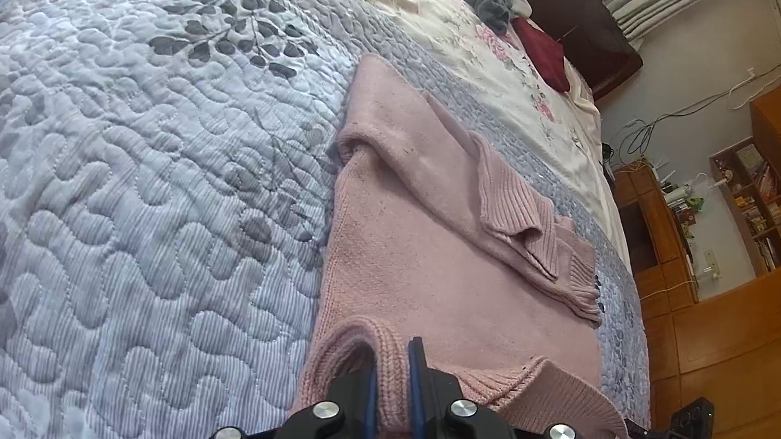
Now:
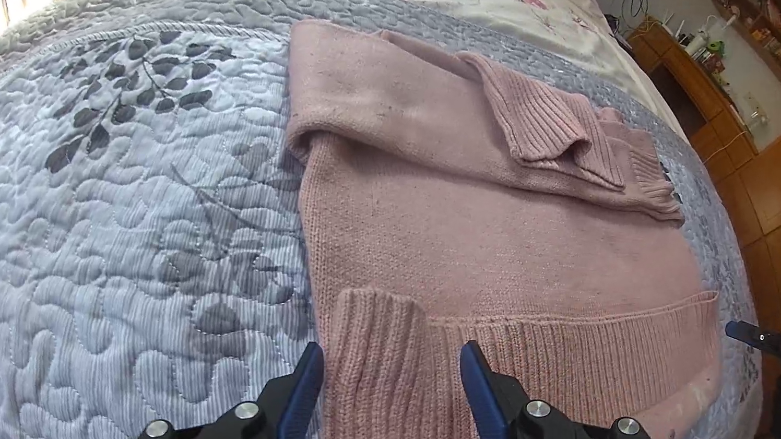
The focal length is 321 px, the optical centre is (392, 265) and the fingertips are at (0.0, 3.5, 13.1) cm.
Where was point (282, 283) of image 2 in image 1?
[307, 229]
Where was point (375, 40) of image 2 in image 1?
[417, 95]
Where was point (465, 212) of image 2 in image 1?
[435, 242]
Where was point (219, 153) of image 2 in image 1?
[291, 120]
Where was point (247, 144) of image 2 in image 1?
[311, 125]
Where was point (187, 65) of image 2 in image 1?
[283, 40]
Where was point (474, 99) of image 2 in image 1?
[468, 170]
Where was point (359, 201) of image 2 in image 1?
[374, 201]
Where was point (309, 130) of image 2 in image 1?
[360, 138]
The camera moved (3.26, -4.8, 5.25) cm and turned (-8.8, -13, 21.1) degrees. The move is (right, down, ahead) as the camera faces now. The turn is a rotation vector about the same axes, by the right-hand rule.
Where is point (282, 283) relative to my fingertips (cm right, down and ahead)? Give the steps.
Same point in image 1: (307, 229)
Lens distortion: small
Corrected for the turn = (307, 229) rotated by (8.8, 13, -21.1) degrees = (363, 201)
Disparity in y = 201 - 283 = -82 px
Pixels from centre = 201 - 265 = -64 px
Depth = (focal length * move down - pixels from centre * move ahead) / disparity = (321 * (-4.8) - (-64) * 5.25) / (-82) = (-1540.8 - (-336)) / (-82) = -1204.8 / (-82) = 14.7 cm
Right of the camera ≈ -5.2 cm
Down from the camera ≈ 0.9 cm
Offset = (right, down, depth) - fingertips = (-5.2, 0.9, 14.7) - (0.0, 3.5, 13.1) = (-5.2, -2.6, 1.6) cm
Between the fingers? no
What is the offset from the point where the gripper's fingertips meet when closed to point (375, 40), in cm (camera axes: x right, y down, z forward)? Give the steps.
Same point in image 1: (417, 95)
Lens distortion: large, but it mostly cancels out here
Corrected for the turn = (417, 95) rotated by (8.8, 13, -21.1) degrees = (415, 10)
Disparity in x = 415 - 375 = 40 px
Pixels from centre = 415 - 392 = 23 px
Depth = (focal length * move right - pixels from centre * move ahead) / disparity = (321 * 3.26 - 23 * 5.25) / 40 = (1046.46 - 120.75) / 40 = 925.71 / 40 = 23.1 cm
Right of the camera ≈ -1.5 cm
Down from the camera ≈ -19.7 cm
Offset = (right, down, depth) - fingertips = (-1.5, -19.7, 23.1) - (0.0, 3.5, 13.1) = (-1.5, -23.2, 10.0) cm
Between the fingers? no
